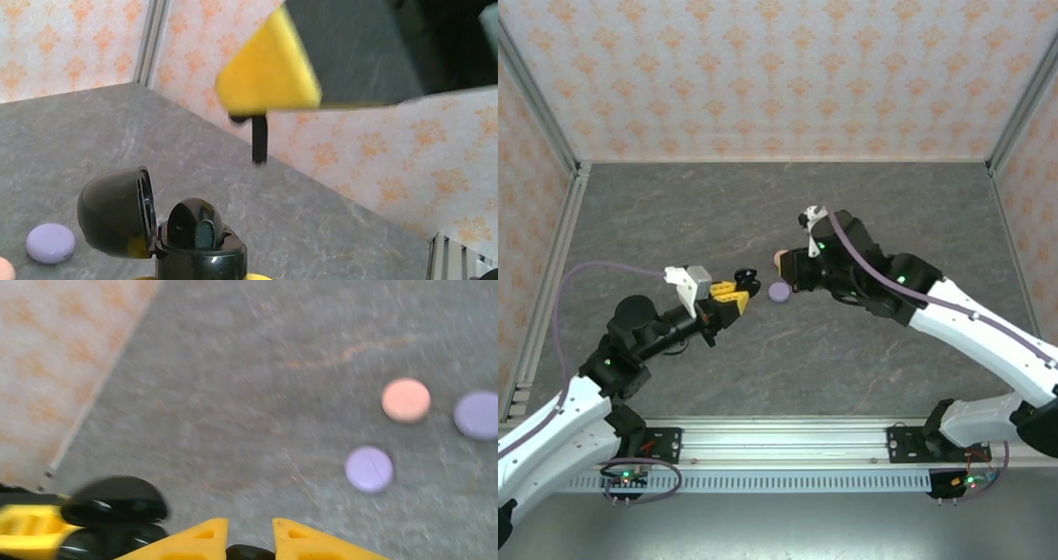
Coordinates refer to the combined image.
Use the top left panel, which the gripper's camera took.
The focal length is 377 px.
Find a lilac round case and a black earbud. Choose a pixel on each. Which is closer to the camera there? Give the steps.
Lilac round case: at (50, 243), depth: about 39.0 cm
Black earbud: at (259, 140), depth: about 15.7 cm
Compare the depths: 15.7 < 39.0
Closer to the camera: black earbud
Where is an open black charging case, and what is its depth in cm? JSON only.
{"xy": [200, 265], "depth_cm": 7.4}
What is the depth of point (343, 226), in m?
0.615
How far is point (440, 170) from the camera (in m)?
0.656
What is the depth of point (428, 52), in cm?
12.7
